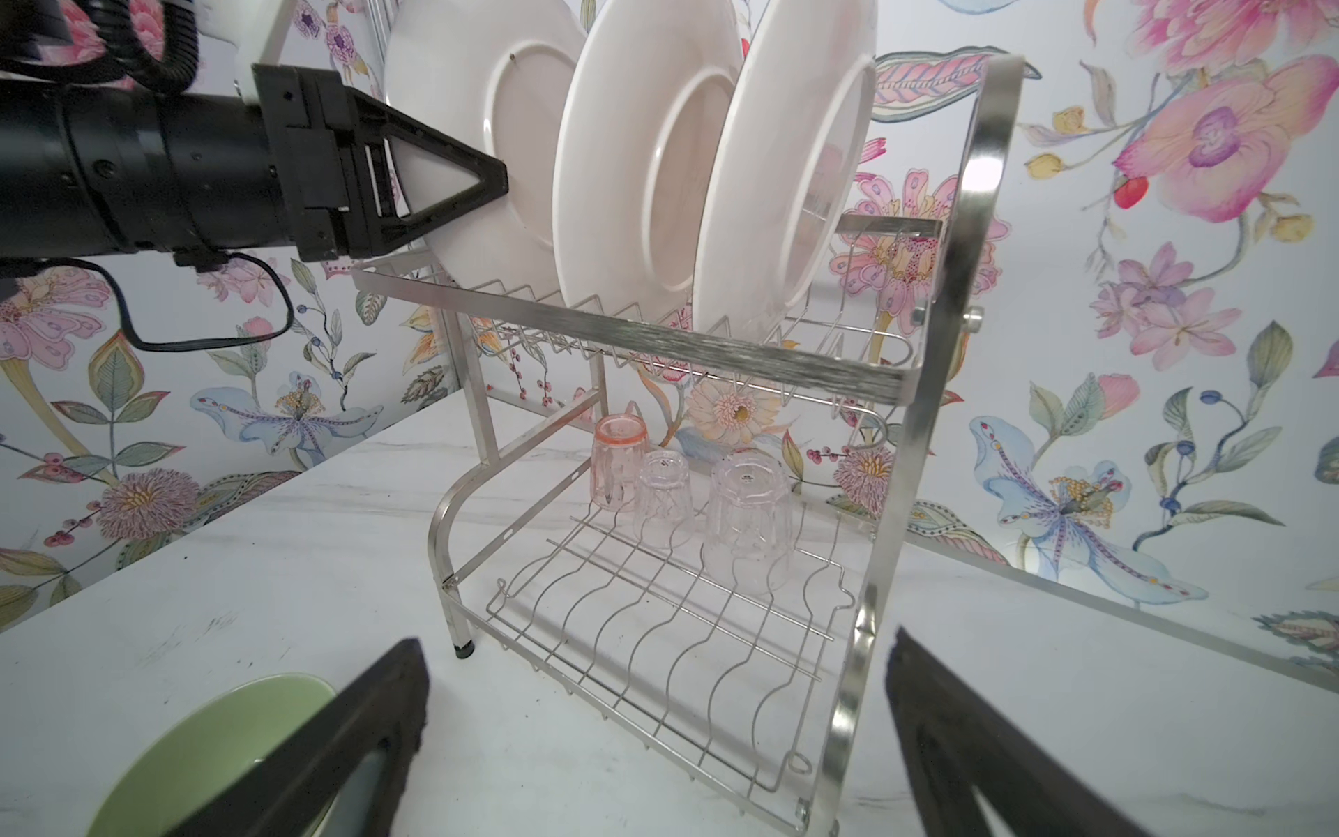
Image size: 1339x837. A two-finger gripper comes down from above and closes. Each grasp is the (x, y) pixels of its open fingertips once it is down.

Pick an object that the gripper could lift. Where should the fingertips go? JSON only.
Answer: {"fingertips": [[698, 498], [802, 513]]}

